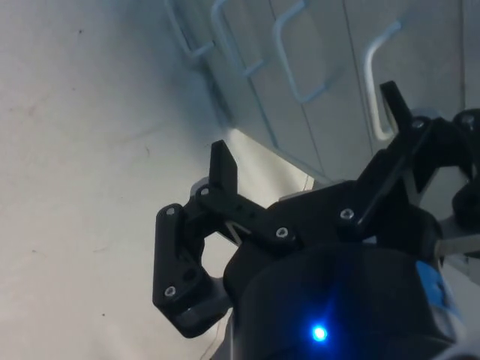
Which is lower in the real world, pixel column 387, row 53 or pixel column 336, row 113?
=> pixel column 336, row 113
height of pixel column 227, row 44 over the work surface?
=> 4.0 in
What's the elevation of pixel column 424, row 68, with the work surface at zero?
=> 12.0 in
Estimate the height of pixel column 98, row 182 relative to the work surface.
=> 0.0 in
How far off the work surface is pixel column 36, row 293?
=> 0.0 in
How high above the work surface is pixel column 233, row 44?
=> 4.0 in
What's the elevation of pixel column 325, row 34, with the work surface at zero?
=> 9.1 in
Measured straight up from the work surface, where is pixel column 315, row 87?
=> 8.0 in
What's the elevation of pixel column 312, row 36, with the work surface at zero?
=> 8.5 in
